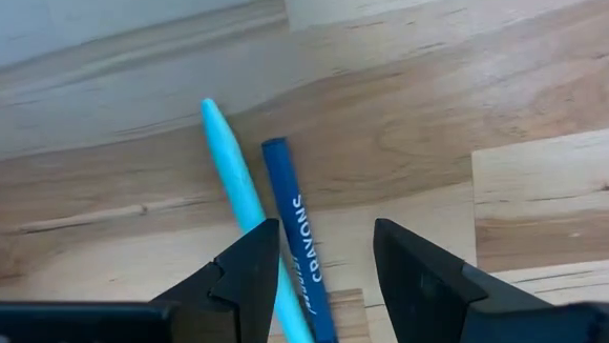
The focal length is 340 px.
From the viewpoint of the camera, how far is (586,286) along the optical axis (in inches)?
4.57

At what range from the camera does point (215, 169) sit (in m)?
0.116

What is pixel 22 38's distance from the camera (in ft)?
0.361

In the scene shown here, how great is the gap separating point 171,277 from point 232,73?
8.1 centimetres

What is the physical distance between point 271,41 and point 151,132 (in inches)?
1.99

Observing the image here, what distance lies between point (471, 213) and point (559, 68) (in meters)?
0.049

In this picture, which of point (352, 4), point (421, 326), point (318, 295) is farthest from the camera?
point (318, 295)

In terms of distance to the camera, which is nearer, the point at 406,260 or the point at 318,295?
the point at 406,260

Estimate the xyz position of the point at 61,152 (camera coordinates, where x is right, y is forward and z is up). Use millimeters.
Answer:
(-87, 120, 7)

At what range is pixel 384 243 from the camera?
0.308ft

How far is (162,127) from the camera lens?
0.114 meters

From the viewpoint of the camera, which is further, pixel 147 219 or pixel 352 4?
pixel 147 219

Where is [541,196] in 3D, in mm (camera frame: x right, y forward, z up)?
(76, 108, -8)

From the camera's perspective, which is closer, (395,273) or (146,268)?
(395,273)

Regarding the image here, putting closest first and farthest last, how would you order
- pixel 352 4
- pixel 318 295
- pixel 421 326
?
pixel 421 326 → pixel 352 4 → pixel 318 295

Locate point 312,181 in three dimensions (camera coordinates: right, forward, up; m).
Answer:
(0.003, 0.114, -0.003)

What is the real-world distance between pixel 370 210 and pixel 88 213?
10.4 cm

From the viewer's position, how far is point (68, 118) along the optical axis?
0.381 feet

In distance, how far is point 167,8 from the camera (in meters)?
0.103

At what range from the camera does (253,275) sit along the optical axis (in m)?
0.069

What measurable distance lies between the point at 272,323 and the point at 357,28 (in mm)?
108

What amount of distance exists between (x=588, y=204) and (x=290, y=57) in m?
0.105

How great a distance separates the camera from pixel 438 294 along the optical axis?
0.068 metres
